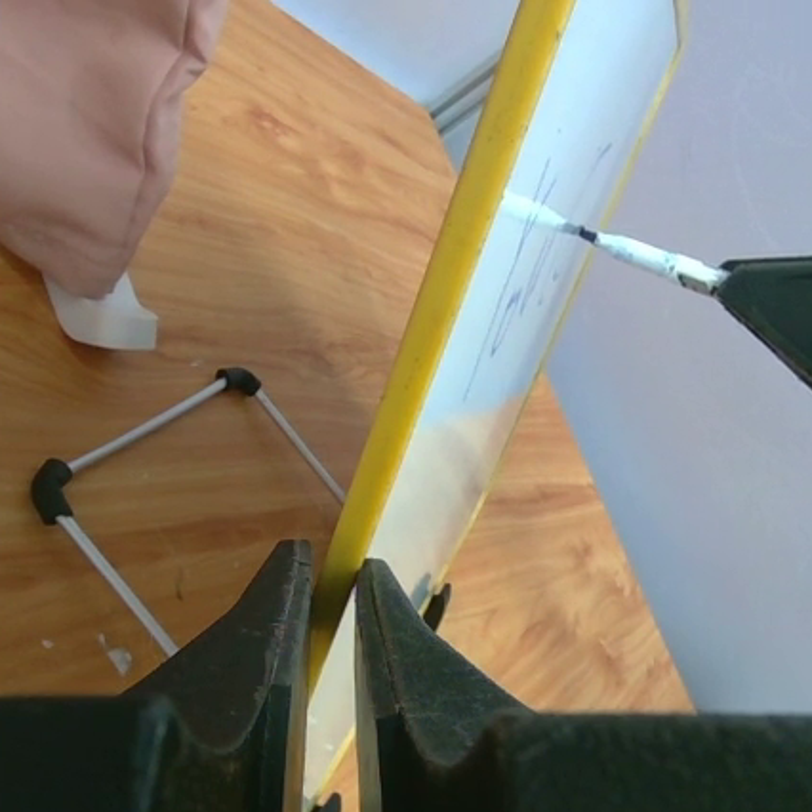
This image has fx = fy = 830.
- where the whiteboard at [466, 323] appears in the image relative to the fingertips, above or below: above
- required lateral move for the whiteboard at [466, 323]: right
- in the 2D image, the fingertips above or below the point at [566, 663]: above
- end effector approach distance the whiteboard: 16 mm
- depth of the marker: 283 mm
